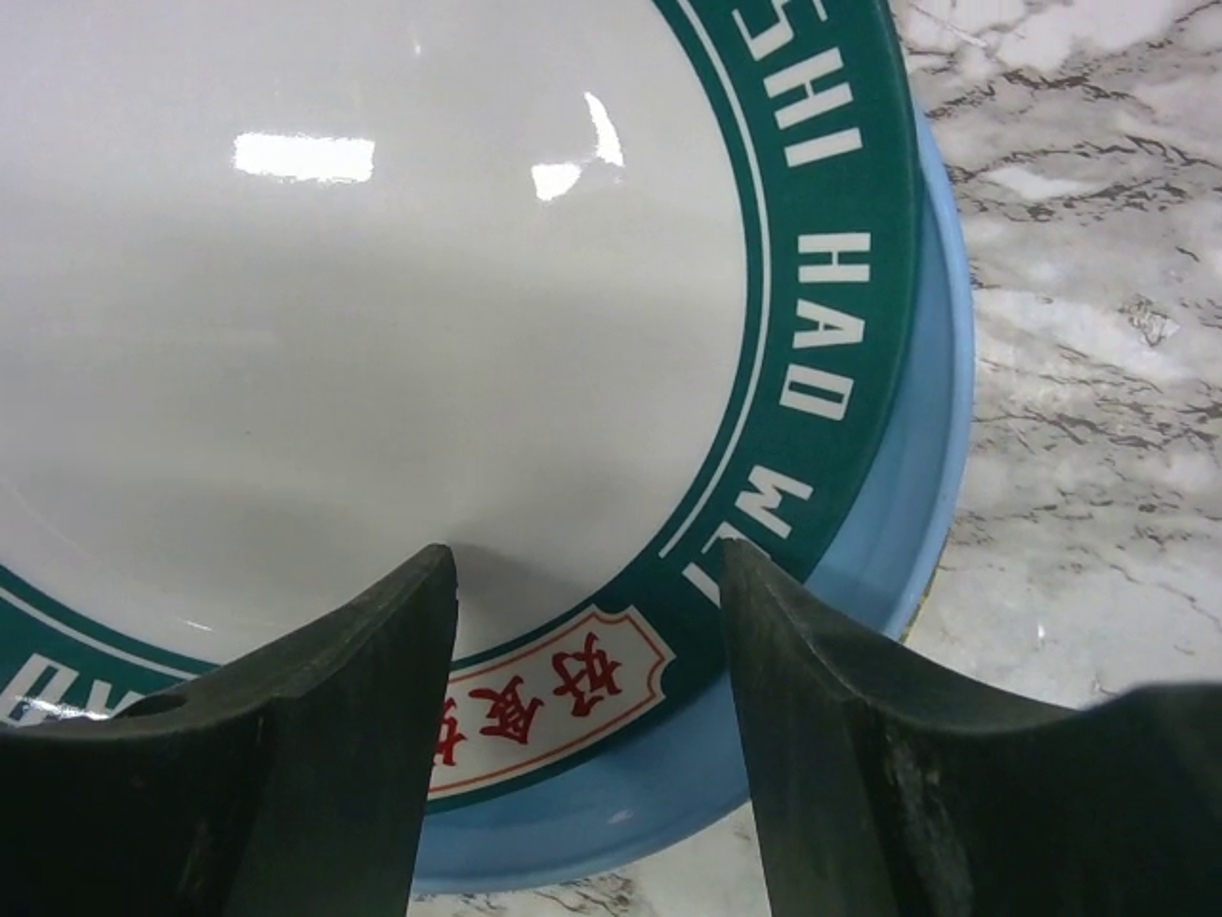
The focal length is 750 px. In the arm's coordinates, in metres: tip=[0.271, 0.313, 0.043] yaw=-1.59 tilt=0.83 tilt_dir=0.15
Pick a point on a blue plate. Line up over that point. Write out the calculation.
Blue plate: at (663, 784)
Where the gripper would land: (589, 558)
Error right in the picture ≈ 0.016 m
Error up in the picture ≈ -0.044 m
Picture right, in the arm's axes = (cos(yaw), sin(yaw)) = (cos(-1.59), sin(-1.59)) = (-0.019, -1.000)
Picture up, in the arm's axes = (-sin(yaw), cos(yaw)) = (1.000, -0.019)
Move = error right * picture right + error up * picture up = 0.016 * (-0.019, -1.000) + (-0.044) * (1.000, -0.019) = (-0.044, -0.015) m
Goal = tip + move = (0.271, 0.313) + (-0.044, -0.015) = (0.227, 0.298) m
Distance to move = sqrt((-0.044)^2 + (-0.015)^2) = 0.046 m
Lined up to begin with (within 0.02 m)? 0.046 >= 0.02, so no
